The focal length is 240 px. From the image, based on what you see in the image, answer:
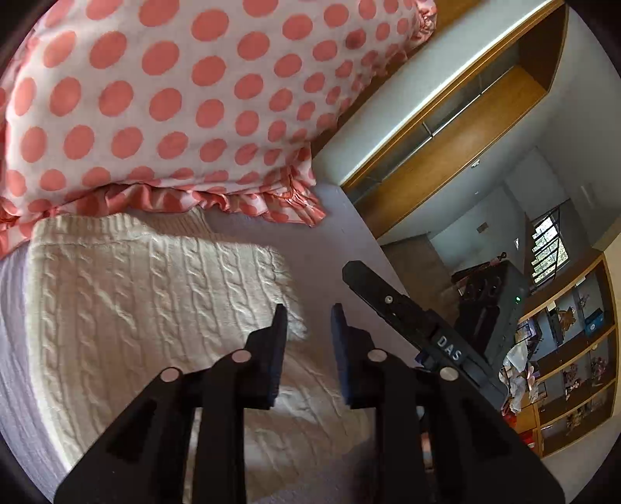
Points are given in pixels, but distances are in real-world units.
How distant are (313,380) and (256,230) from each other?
0.633 feet

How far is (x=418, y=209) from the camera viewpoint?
1.506 meters

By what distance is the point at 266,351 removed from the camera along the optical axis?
0.083 m

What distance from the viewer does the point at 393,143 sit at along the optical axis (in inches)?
22.43

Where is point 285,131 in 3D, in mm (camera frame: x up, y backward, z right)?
(139, -245, -27)

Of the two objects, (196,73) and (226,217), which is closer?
(196,73)

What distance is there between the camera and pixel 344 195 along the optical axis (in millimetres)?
543

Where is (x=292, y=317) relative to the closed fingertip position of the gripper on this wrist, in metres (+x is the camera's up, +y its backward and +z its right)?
(-0.015, -0.051, -0.013)

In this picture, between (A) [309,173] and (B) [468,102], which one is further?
(B) [468,102]

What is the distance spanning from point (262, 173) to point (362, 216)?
4.859 feet

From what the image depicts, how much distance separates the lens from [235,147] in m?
0.215

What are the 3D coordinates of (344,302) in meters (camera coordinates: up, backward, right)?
(-0.068, -0.326, 0.050)

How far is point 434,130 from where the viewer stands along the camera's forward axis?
1251mm

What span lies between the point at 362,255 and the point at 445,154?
1.279m

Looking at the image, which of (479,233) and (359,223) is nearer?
(359,223)

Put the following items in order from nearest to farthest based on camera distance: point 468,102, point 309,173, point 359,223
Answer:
point 309,173
point 359,223
point 468,102

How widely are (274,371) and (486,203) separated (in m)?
4.759

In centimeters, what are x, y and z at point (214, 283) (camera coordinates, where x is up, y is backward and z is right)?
(-2.2, -16.8, -7.0)

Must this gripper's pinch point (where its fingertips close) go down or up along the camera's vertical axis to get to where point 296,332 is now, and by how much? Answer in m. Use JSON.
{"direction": "down", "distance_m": 0.026}

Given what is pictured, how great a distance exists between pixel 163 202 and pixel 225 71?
0.150 meters

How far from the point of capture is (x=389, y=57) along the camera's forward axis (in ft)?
0.721

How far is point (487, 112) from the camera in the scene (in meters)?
0.982

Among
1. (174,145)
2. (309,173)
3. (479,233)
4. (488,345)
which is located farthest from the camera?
(479,233)

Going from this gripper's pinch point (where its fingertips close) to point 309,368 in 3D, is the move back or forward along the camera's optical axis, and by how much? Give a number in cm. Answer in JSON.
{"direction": "forward", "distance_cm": 4.2}

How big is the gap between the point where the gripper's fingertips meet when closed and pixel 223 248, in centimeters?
10.2

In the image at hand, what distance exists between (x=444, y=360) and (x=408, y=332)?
3.0 cm

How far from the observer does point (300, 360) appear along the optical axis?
0.170 m
